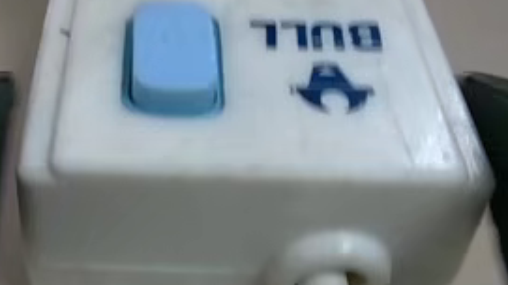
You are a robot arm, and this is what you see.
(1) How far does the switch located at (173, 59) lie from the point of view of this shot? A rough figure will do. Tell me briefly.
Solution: The depth of the switch located at (173, 59) is 10 cm.
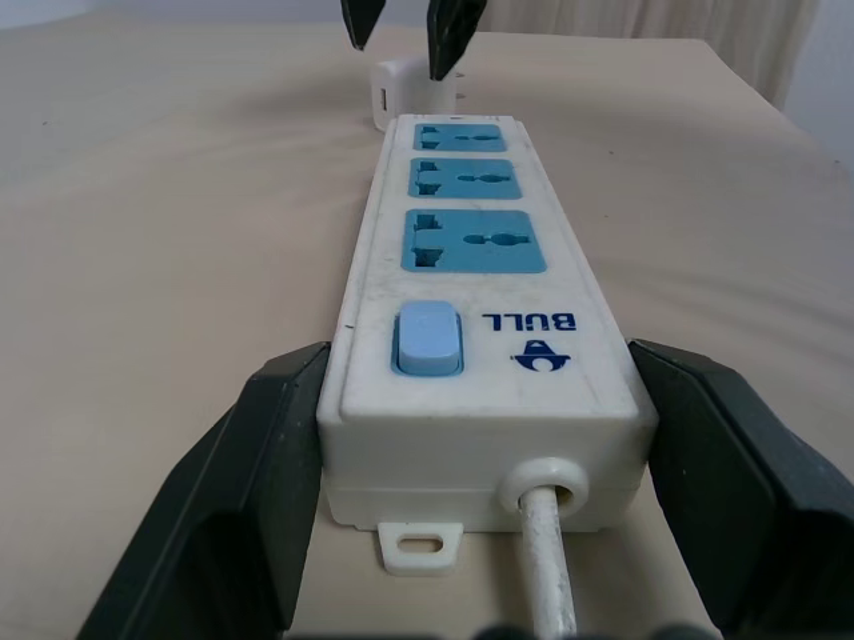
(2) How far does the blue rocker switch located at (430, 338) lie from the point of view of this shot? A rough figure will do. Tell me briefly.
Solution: The depth of the blue rocker switch located at (430, 338) is 9 cm.
